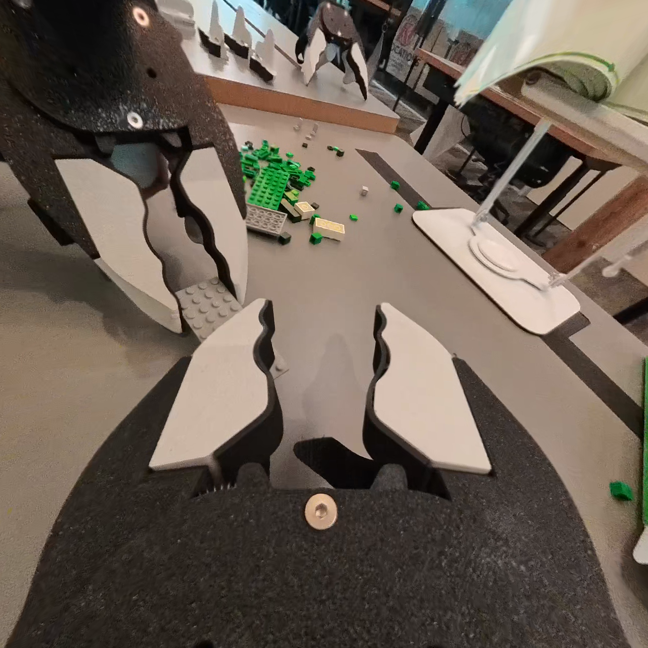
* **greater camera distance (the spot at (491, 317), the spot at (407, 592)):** the spot at (491, 317)
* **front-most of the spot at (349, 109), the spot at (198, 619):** the spot at (198, 619)
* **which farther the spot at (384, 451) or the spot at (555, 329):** the spot at (555, 329)
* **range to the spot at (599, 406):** 0.261 metres
